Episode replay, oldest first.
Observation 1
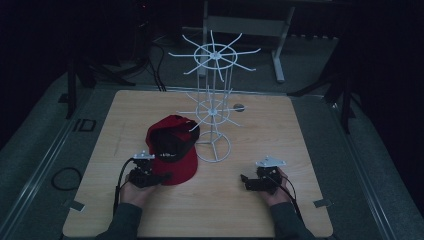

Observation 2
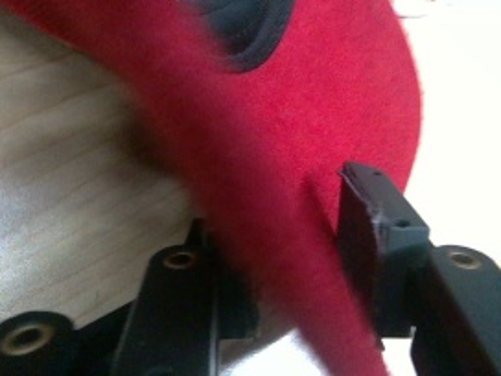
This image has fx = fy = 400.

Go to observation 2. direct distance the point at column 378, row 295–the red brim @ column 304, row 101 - 8.2 centimetres
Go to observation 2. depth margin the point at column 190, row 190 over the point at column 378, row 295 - 4.3 centimetres
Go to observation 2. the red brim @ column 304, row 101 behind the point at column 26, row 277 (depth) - 4.4 centimetres
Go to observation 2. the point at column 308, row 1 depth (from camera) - 16.3 centimetres
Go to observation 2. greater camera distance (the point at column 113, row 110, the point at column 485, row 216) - the point at column 485, row 216
